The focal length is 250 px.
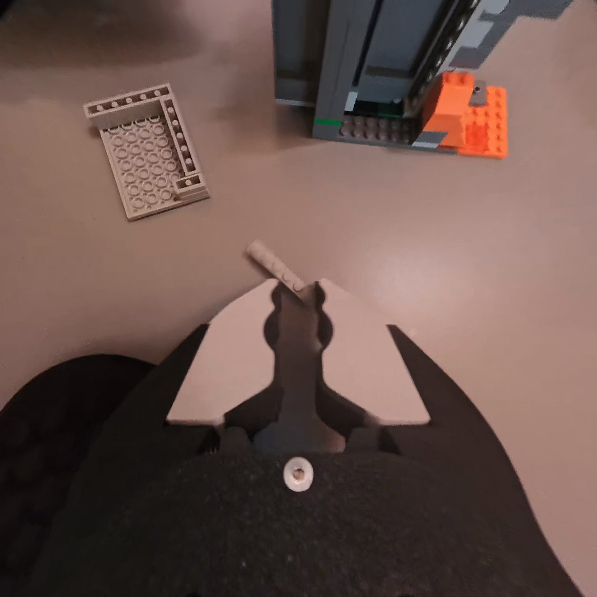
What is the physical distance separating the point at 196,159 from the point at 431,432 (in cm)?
16.5

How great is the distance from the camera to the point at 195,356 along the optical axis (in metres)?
0.081

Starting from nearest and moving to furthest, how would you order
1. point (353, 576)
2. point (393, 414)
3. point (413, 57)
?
point (353, 576) → point (393, 414) → point (413, 57)

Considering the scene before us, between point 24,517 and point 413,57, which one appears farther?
point 413,57

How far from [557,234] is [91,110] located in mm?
296

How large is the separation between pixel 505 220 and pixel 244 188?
0.553ft

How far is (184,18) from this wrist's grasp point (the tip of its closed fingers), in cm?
19.0

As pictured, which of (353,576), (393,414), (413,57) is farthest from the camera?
(413,57)

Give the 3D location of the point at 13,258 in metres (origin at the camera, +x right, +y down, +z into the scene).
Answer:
(-0.161, -0.022, 0.142)

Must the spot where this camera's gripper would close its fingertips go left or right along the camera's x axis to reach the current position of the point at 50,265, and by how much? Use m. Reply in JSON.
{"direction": "left", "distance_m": 0.142}

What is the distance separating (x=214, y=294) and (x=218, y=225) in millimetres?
42

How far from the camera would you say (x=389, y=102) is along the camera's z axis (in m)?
0.158

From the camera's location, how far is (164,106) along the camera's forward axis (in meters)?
0.143

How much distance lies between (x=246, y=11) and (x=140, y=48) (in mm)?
73

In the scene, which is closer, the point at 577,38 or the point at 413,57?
the point at 413,57

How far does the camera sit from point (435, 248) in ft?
0.520

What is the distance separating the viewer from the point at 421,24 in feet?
0.395

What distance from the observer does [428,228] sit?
159 mm

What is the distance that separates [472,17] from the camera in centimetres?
10.6

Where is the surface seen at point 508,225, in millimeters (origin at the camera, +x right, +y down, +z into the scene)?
(136, -47, 163)

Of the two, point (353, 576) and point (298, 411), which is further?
point (298, 411)

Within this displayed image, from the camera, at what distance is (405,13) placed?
0.116 meters

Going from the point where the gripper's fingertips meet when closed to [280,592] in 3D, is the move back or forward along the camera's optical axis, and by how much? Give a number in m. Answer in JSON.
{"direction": "back", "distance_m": 0.107}

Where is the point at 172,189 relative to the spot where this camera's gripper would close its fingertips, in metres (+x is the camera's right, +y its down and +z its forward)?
(-0.076, -0.057, 0.007)

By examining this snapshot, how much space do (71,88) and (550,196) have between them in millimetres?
313

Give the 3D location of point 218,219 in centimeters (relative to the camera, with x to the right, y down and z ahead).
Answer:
(-4.9, -4.8, 15.2)

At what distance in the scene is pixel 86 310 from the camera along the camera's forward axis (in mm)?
142
